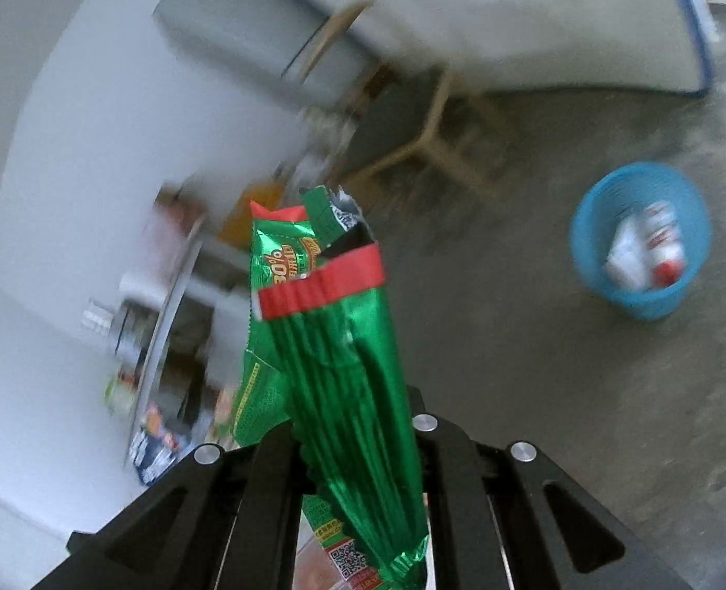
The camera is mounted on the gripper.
How far is pixel 478,117 from where the picture was taken? Answer in a sentence.
I'd estimate 1.142 meters.
Nearer to camera: pixel 90,206, or pixel 103,290? Answer in a sentence.
Pixel 90,206 is in front.
distance camera pixel 485,142
Tell me briefly.
Somewhere near 1.056 meters.
What's the 3D distance pixel 90,206 to pixel 485,142? Tell me briefly.
approx 2.510 meters
